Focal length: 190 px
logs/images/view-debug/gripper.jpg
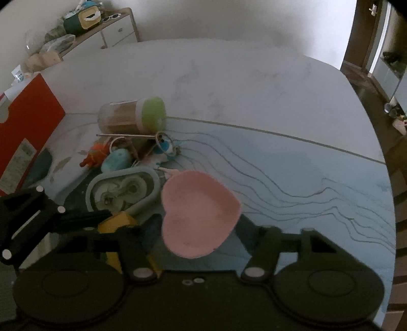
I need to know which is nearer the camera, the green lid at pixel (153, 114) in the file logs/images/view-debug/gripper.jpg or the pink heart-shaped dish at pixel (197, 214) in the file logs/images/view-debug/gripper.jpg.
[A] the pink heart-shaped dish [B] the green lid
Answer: [A]
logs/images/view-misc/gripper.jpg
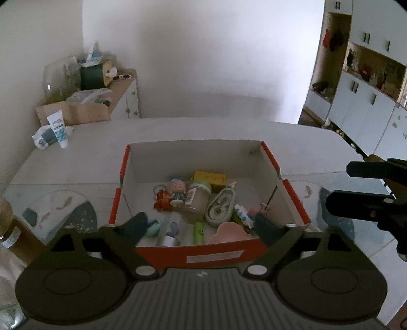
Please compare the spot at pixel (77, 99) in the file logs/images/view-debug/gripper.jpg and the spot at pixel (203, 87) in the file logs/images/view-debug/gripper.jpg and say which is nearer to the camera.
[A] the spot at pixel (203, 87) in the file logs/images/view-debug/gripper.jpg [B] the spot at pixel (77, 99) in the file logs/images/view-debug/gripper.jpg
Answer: [A]
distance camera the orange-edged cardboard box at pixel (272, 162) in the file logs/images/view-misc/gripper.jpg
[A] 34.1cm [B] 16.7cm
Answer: [A]
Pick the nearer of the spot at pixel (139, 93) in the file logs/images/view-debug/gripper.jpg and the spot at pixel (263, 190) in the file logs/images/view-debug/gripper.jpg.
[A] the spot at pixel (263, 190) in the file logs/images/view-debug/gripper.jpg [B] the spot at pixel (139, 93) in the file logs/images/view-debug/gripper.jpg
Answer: [A]
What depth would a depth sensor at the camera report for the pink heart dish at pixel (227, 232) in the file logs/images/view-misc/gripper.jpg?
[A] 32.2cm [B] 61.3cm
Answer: [A]
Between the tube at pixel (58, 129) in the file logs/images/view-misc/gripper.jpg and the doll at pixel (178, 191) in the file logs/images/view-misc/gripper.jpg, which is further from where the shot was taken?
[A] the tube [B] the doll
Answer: [A]
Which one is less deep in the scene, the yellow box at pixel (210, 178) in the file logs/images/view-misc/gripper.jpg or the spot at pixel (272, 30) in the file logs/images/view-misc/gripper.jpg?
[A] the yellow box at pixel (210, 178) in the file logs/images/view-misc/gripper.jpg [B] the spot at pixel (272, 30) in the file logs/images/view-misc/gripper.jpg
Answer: [A]
